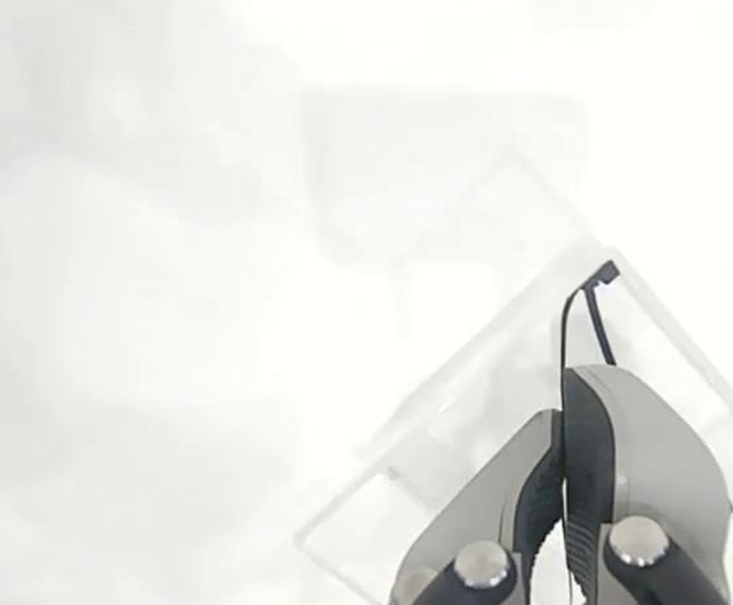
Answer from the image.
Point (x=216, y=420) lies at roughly 18.3 cm from the camera.
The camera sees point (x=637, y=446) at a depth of 8.8 cm.
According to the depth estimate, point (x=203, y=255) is 17.4 cm from the camera.
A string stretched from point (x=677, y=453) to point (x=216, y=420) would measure 13.4 cm.
